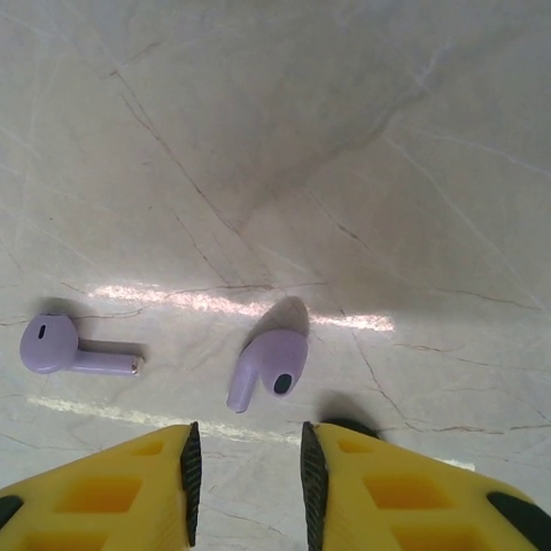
How far to go forward till I'm level with the lilac earbud located at [274, 356], in inches? No need to be exact. Reply in plain English. Answer: Around 1 inch forward.
